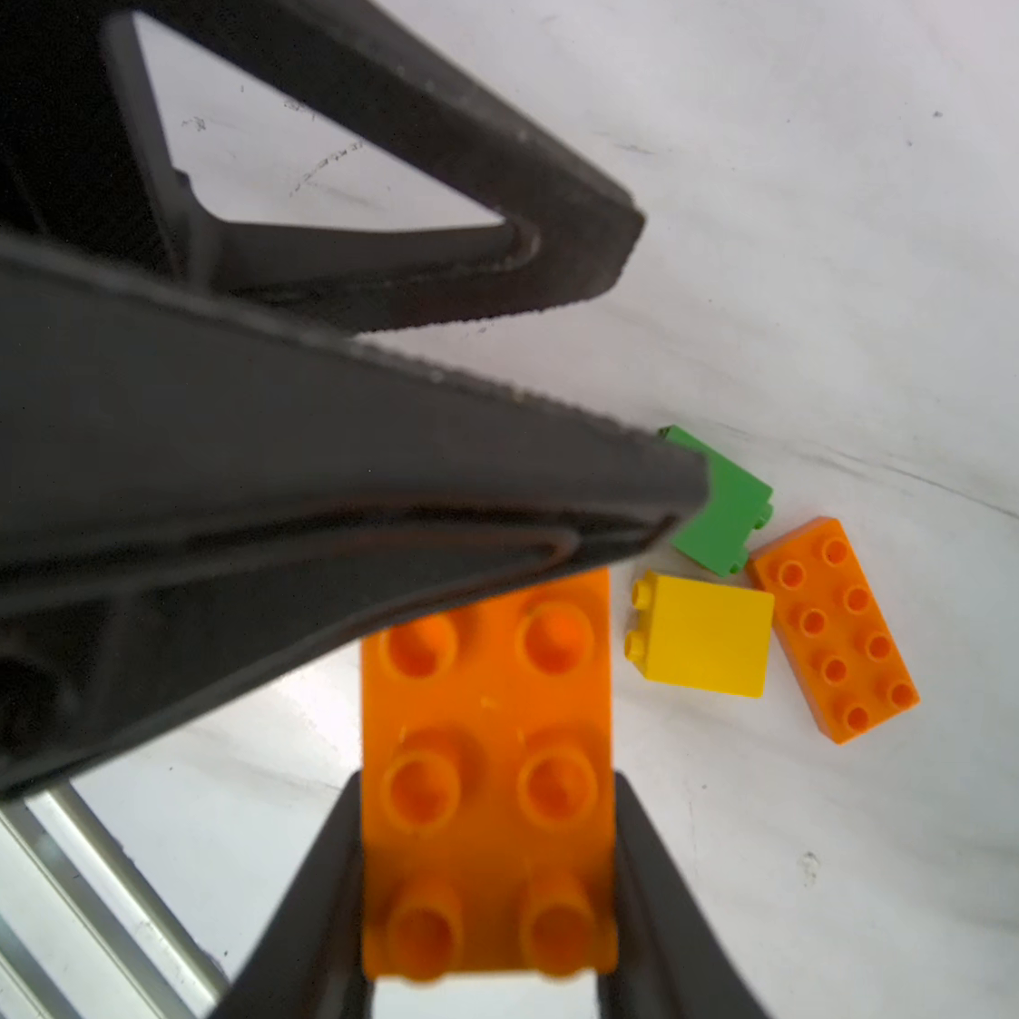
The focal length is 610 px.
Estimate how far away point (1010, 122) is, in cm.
21.5
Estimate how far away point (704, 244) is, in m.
0.212
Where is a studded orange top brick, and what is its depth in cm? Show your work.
Pixel: (484, 680)
Edges: (362, 778), (611, 773)
Size in the image = sqrt((611 - 362)**2 + (778 - 773)**2) = 249 px
True size ~ 3.2 cm
Depth = focal length * true size / size in the image = 610 * 3.2 / 249 = 7.8 cm
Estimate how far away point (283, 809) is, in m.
0.208
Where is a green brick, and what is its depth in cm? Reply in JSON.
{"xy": [738, 510], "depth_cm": 19.5}
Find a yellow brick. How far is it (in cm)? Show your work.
Pixel: (701, 639)
Edges: (638, 623), (768, 647)
Size in the image = sqrt((768 - 638)**2 + (647 - 623)**2) = 132 px
True size ~ 4.3 cm
Depth = focal length * true size / size in the image = 610 * 4.3 / 132 = 19.9 cm
